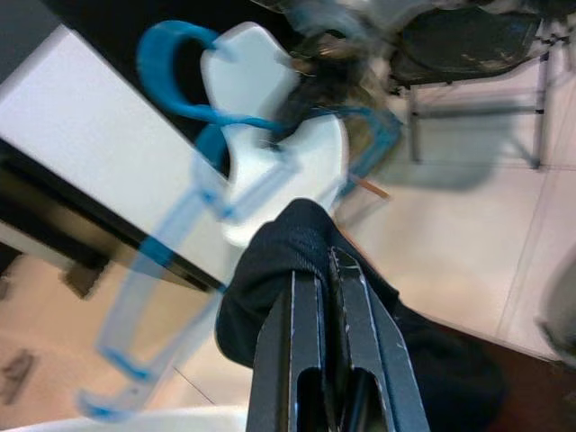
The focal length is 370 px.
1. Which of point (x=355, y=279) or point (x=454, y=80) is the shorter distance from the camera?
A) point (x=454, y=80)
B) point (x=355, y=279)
B)
